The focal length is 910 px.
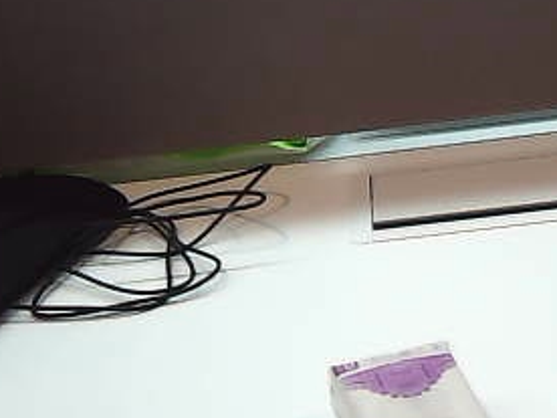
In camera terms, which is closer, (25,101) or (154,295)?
(154,295)

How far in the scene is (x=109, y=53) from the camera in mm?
660

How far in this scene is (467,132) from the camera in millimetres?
685

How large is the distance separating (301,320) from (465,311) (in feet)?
0.280

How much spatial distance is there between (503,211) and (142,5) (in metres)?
0.279

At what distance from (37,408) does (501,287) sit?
0.236m

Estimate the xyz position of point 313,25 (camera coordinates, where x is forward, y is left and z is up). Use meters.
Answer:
(0.639, -0.025, 0.126)

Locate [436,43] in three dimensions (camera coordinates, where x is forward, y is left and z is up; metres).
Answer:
(0.634, -0.110, 0.115)

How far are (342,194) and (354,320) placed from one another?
0.171 meters

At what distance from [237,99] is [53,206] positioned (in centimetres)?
14.5

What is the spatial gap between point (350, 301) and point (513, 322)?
0.300 feet

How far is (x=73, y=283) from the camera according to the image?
56.2 centimetres

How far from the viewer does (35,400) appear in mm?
453

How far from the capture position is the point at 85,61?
66.3 centimetres

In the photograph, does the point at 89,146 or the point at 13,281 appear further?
the point at 89,146

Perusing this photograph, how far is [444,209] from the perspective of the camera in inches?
22.53

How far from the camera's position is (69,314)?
0.528 meters

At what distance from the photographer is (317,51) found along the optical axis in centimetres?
64.7

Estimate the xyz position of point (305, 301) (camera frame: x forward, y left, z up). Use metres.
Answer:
(0.495, -0.014, -0.050)

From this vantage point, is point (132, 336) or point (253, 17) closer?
point (132, 336)

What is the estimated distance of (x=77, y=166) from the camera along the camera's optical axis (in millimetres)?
697
